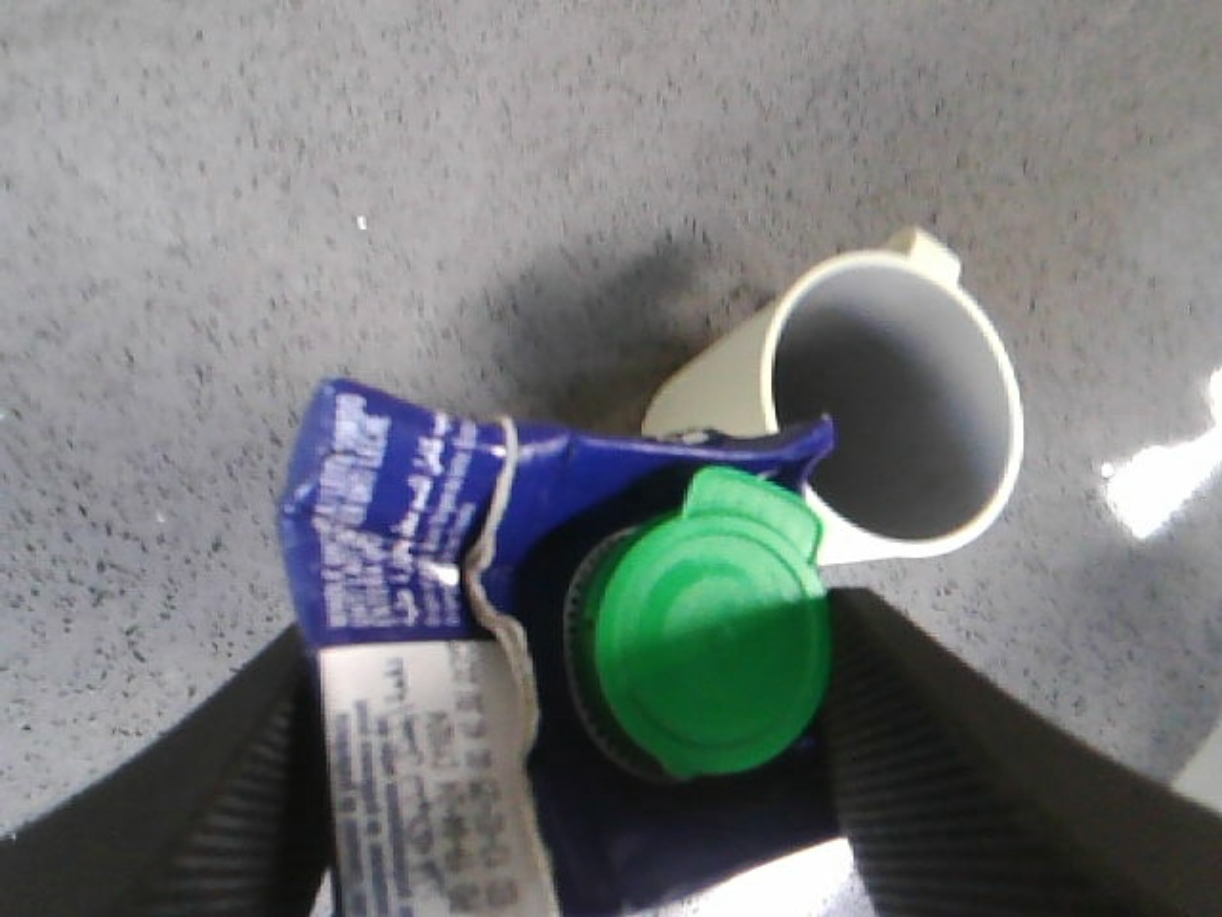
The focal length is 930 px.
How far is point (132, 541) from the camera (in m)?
0.285
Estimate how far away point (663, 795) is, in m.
0.106
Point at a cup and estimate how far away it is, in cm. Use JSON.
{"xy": [875, 342], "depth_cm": 29.8}
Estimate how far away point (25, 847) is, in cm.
6.7
